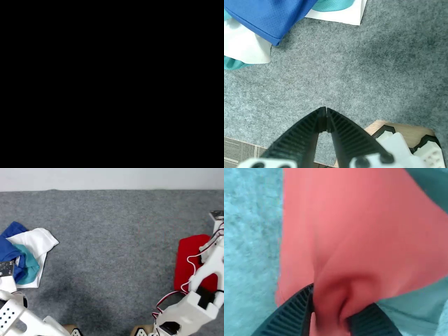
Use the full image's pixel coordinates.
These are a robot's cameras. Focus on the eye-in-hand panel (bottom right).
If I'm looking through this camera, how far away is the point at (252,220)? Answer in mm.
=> approximately 203mm
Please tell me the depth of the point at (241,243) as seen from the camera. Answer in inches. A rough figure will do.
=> approximately 8in
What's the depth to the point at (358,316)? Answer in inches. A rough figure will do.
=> approximately 4in
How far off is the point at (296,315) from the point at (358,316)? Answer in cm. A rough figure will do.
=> approximately 3cm
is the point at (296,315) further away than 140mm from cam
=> no
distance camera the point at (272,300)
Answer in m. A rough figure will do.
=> approximately 0.23m
